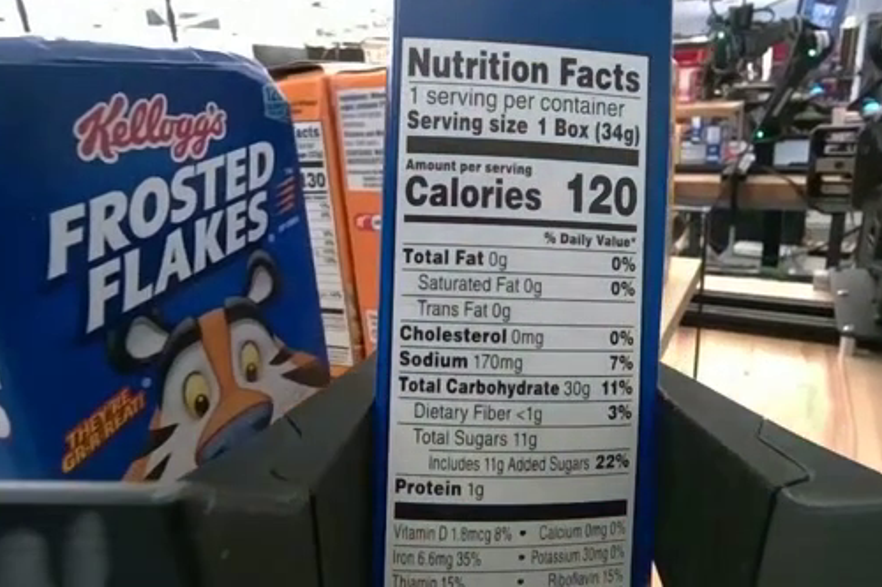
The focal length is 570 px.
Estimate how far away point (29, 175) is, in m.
0.080
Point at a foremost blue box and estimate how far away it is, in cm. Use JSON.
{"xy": [110, 332], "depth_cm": 9.1}
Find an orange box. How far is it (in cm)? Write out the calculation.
Position in the image: (357, 83)
Opposite edges: (358, 66), (358, 309)
Apparent span = 309 - 66 = 243 px
Physical span ≈ 8.8 cm
Depth = focal length * physical span / apparent span = 570 * 8.8 / 243 = 20.6 cm
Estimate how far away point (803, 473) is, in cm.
6.2
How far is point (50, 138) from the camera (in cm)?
8.3
